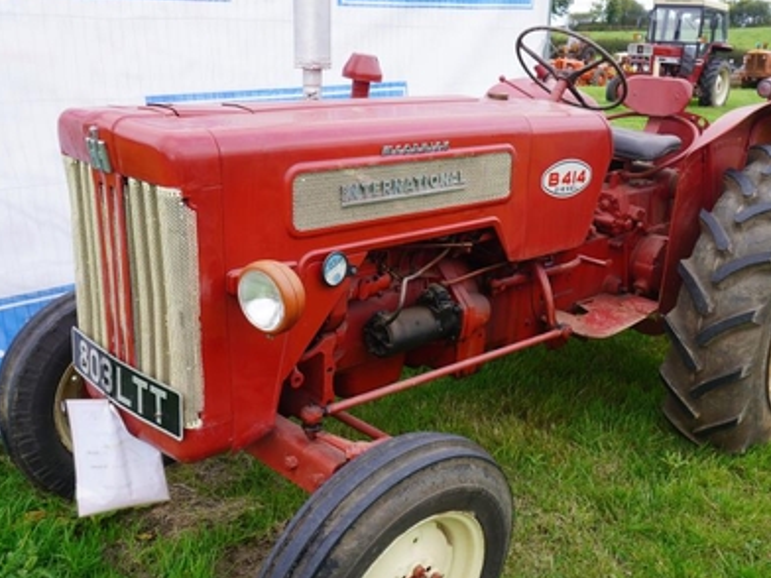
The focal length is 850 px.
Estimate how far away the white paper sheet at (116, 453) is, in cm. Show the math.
Endpoints: (99, 398), (119, 510)
True size ≈ 32.4 cm
Size in the image = sqrt((119 - 99)^2 + (510 - 398)^2) = 114 px
Distance = focal length * true size / size in the image = 850 * 32.4 / 114 = 241.6 cm
